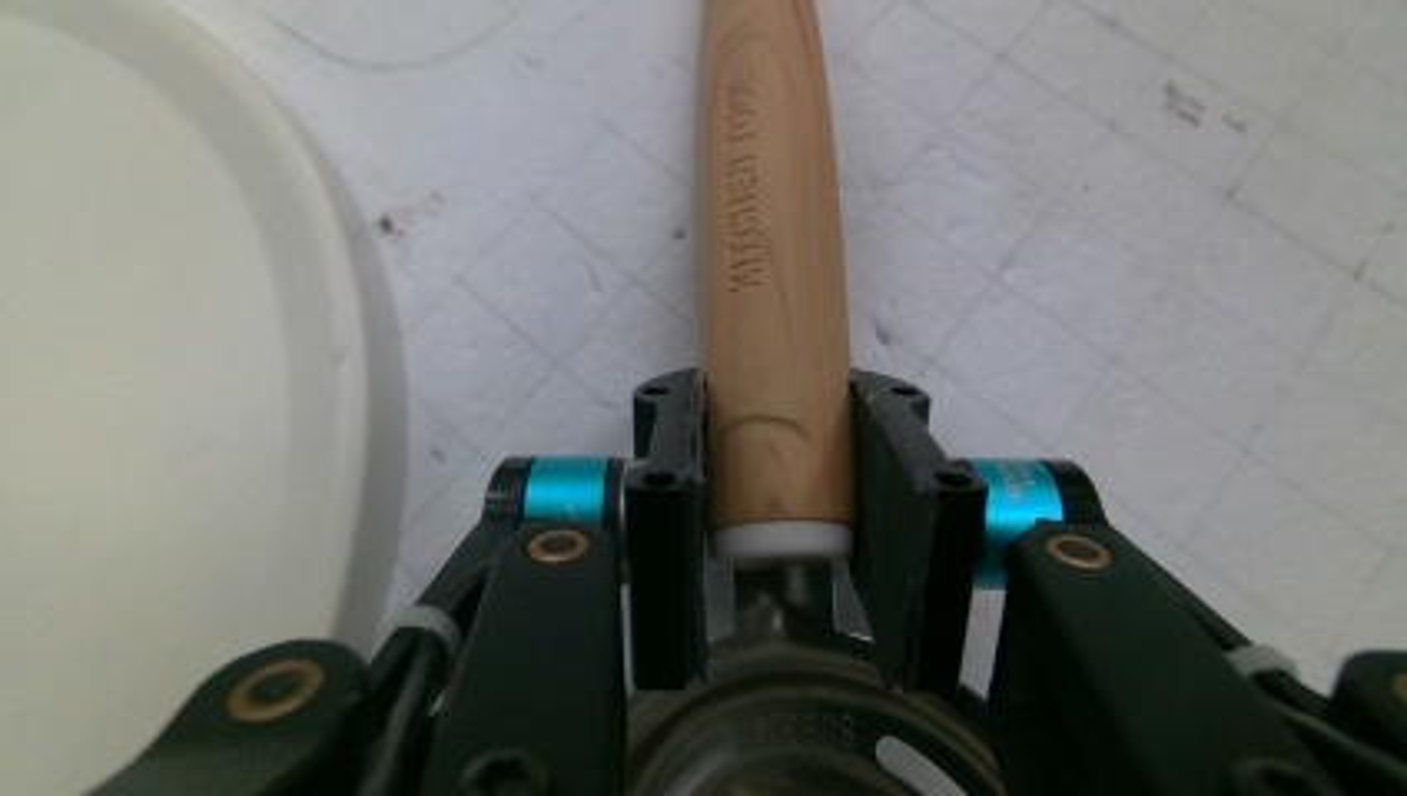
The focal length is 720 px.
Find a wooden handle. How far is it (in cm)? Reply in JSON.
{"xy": [768, 257], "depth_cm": 9.2}
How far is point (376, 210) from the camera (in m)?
0.130
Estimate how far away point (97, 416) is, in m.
0.109
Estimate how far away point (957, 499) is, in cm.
6.9
